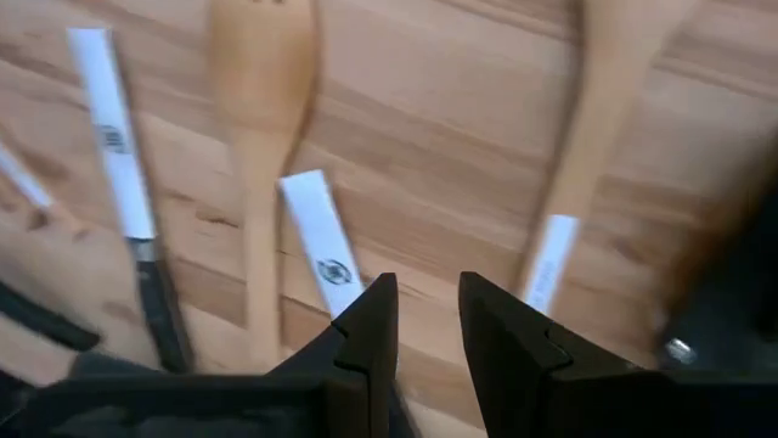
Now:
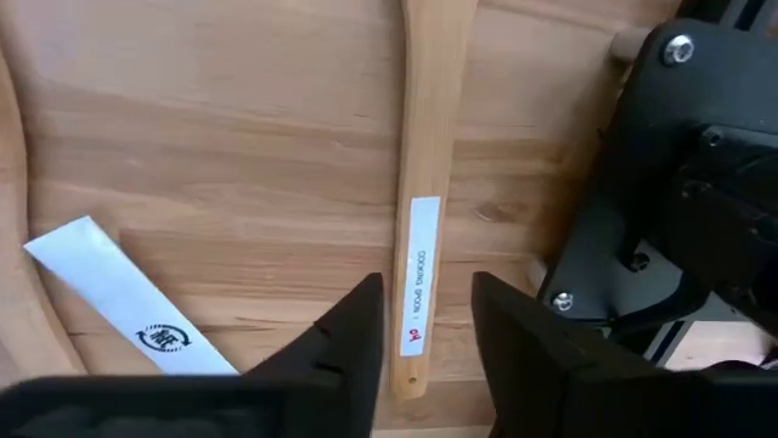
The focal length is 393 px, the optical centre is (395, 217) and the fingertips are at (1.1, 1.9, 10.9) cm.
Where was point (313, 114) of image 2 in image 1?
[491, 131]
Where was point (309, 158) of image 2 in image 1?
[477, 164]
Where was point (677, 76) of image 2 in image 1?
out of view
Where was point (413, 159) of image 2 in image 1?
[561, 183]
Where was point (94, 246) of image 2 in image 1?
[317, 191]
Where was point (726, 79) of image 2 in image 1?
out of view
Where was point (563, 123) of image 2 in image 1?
[721, 181]
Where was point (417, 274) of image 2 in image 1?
[539, 282]
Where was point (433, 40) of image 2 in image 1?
[604, 90]
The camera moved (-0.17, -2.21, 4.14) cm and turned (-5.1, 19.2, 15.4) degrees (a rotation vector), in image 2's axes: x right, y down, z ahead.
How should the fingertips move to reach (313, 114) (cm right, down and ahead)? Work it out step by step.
In image 1: (491, 131)
Lens distortion: small
Without the rotation = (491, 131) rotated by (5.1, -19.2, -15.4) degrees = (328, 90)
Parallax in y = 90 - 114 = -24 px
Pixels from centre = 90 - 217 = -127 px
Depth = (focal length × move down - pixels from centre × move ahead) / parallax = (393 × (-2.21) - (-127) × 4.14) / (-24) = (-868.53 - (-525.78)) / (-24) = -342.75 / (-24) = 14.3 cm
Right of the camera = (x - centre x) × depth / focal length = (313 - 395) × 14.3 / 393 = -3.0 cm
Down from the camera = (y - centre y) × depth / focal length = (114 - 217) × 14.3 / 393 = -3.7 cm
Offset = (right, down, depth) - fingertips = (-3.0, -3.7, 14.3) - (1.1, 1.9, 10.9) = (-4.1, -5.6, 3.4) cm
Between the fingers? no
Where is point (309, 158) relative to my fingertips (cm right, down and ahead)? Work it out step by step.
In image 1: (477, 164)
Lens distortion: small
Without the rotation = (477, 164) rotated by (5.1, -19.2, -15.4) degrees = (324, 126)
Parallax in y = 126 - 158 = -32 px
Pixels from centre = 126 - 217 = -91 px
Depth = (focal length × move down - pixels from centre × move ahead) / parallax = (393 × (-2.21) - (-91) × 4.14) / (-32) = (-868.53 - (-376.74)) / (-32) = -491.79 / (-32) = 15.4 cm
Right of the camera = (x - centre x) × depth / focal length = (309 - 395) × 15.4 / 393 = -3.4 cm
Down from the camera = (y - centre y) × depth / focal length = (158 - 217) × 15.4 / 393 = -2.3 cm
Offset = (right, down, depth) - fingertips = (-3.4, -2.3, 15.4) - (1.1, 1.9, 10.9) = (-4.5, -4.2, 4.5) cm
Between the fingers? no
